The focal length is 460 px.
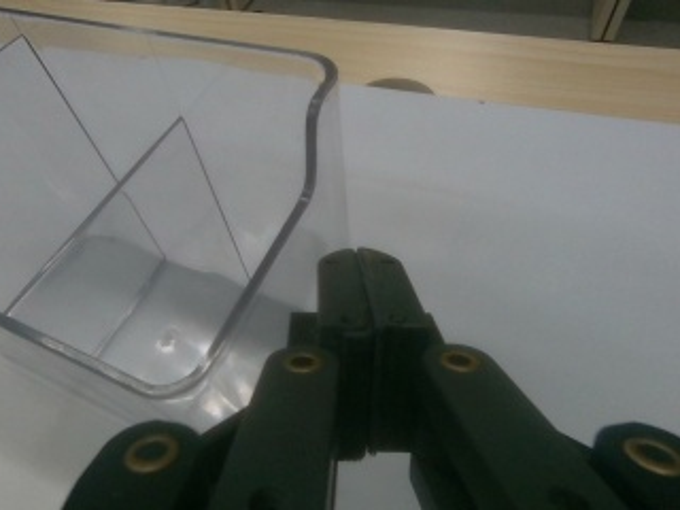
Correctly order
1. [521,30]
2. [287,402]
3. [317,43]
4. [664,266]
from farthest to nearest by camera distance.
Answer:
[521,30] > [317,43] > [664,266] > [287,402]

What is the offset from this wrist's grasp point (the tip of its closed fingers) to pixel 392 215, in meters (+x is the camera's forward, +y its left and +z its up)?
(0.082, -0.019, 0.023)

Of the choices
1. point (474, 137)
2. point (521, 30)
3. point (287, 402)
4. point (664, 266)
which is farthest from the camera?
point (521, 30)

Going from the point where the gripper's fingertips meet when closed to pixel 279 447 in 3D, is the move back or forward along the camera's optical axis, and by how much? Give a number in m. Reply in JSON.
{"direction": "back", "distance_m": 0.059}

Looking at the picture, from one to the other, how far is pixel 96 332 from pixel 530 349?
0.156 metres

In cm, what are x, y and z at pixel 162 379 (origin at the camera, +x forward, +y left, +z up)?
(15.8, 6.2, -4.3)

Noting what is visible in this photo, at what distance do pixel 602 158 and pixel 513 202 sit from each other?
1.92 inches

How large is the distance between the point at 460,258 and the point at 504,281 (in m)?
0.018

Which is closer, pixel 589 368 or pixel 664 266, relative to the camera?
pixel 589 368

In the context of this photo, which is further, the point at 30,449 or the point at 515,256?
the point at 515,256

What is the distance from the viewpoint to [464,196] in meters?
0.199

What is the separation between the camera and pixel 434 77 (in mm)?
286

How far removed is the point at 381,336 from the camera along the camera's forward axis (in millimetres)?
76

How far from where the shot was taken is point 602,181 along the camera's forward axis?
198mm

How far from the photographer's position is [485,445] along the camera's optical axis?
54mm

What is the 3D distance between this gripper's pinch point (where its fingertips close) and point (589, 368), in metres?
0.092

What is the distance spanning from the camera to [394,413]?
3.08 inches

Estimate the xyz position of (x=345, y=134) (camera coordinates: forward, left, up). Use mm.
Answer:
(227, -2, 59)

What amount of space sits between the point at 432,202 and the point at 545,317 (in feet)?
0.210

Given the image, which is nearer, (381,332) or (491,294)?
(381,332)

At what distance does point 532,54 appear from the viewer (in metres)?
0.295

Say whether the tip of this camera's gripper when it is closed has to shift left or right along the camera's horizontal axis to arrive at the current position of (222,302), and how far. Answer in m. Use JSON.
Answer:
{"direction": "left", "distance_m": 0.048}

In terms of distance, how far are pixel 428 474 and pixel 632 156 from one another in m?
0.192

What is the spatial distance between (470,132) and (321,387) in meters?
0.187

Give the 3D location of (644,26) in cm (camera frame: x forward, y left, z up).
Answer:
(137.6, -87.8, 66.0)

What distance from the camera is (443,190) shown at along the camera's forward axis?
20.2 centimetres

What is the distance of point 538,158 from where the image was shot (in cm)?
20.9
